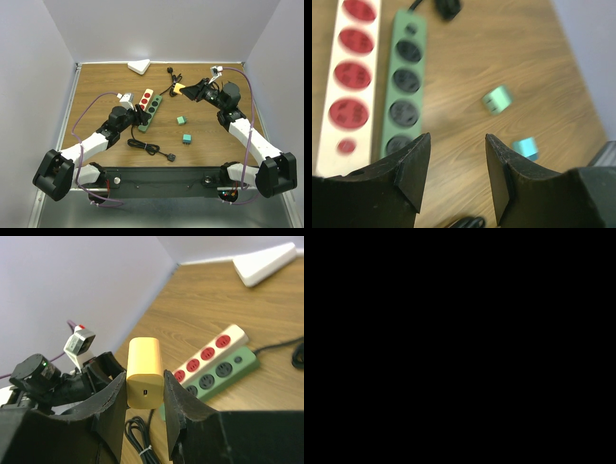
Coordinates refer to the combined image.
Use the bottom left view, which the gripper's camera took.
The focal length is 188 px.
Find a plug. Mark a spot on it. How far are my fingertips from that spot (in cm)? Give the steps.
Where the fingertips would meet: pixel (146, 375), depth ~ 14.9 cm
Plug: pixel (143, 359), depth ~ 13.7 cm
Ahead = object depth - fingertip depth = 13.7 - 14.9 = -1.2 cm
Right of the fingertips ~ -0.2 cm
Down from the fingertips ~ -1.3 cm
Straight-line distance = sqrt(ahead**2 + right**2 + down**2) = sqrt((-1.2)**2 + (-0.2)**2 + (-1.3)**2) = 1.8 cm
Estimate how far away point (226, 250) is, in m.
0.608
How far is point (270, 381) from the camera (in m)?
0.347
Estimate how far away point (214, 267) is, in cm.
64.0
